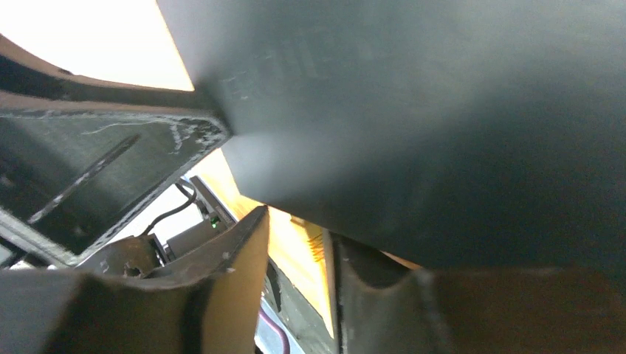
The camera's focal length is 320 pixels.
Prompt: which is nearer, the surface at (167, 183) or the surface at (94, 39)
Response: surface at (167, 183)

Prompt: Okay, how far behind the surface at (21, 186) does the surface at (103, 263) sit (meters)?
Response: 0.18

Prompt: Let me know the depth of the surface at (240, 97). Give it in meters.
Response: 0.11

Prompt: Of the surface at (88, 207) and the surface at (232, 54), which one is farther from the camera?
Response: surface at (88, 207)

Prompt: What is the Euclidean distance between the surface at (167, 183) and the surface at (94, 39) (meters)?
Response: 0.42

